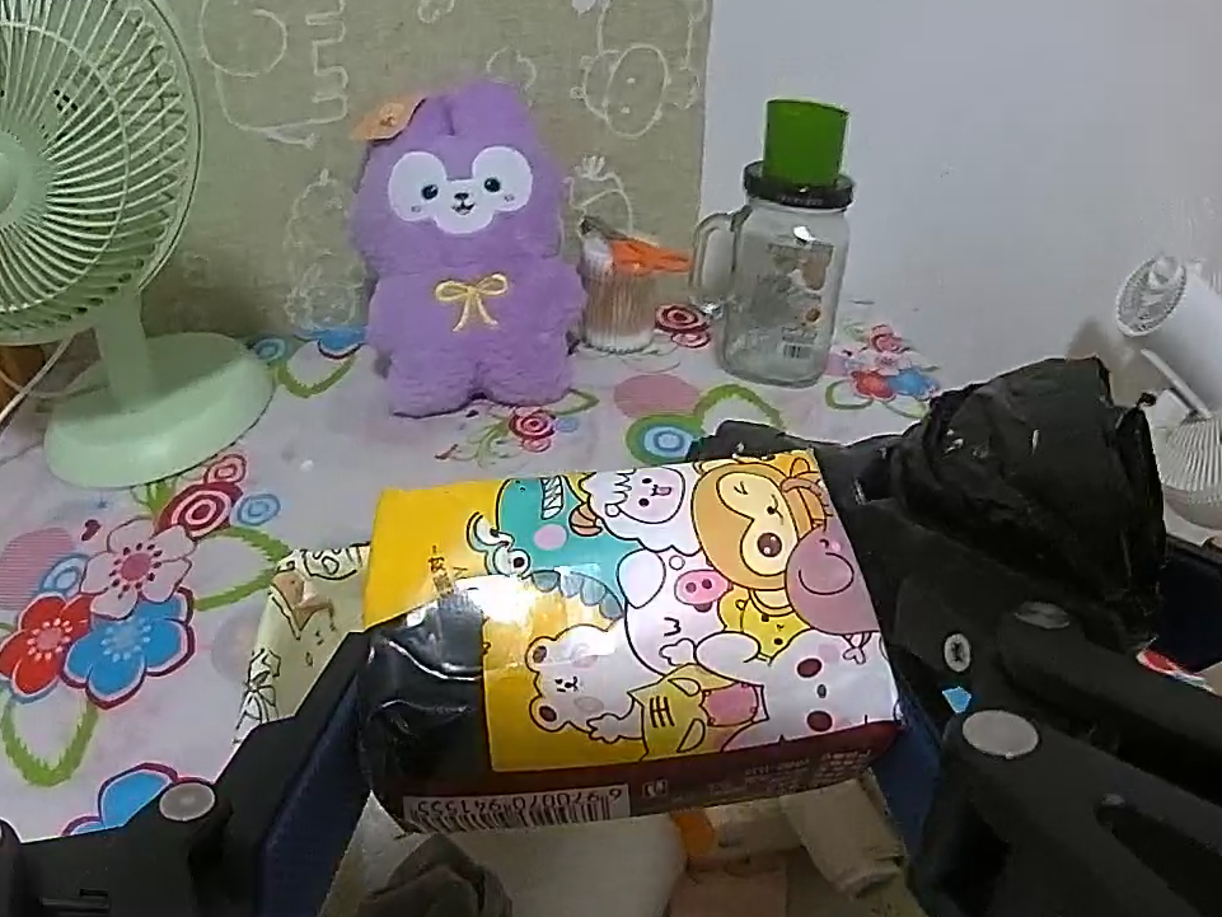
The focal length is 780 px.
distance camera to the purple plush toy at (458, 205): 460 mm.
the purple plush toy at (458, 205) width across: 124 mm.
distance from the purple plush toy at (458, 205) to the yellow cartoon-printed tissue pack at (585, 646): 409 mm.
